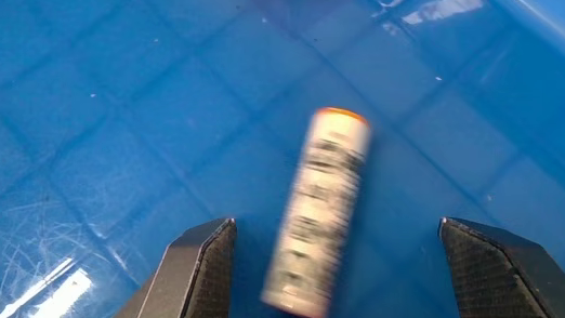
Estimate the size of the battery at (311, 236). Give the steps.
Actual size ≈ 5.1 cm
Edges: (292, 312), (343, 110)
Apparent size = √((343 - 292)² + (312 - 110)²) = 208 px
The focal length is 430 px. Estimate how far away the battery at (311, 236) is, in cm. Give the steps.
Depth = focal length × actual size / apparent size = 430 × 5.1 / 208 = 10.5 cm
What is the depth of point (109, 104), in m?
0.123
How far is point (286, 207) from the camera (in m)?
0.112
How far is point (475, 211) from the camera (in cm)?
10.7
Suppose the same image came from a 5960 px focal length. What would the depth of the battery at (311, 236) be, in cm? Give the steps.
Depth = focal length × actual size / apparent size = 5960 × 5.1 / 208 = 146.1 cm
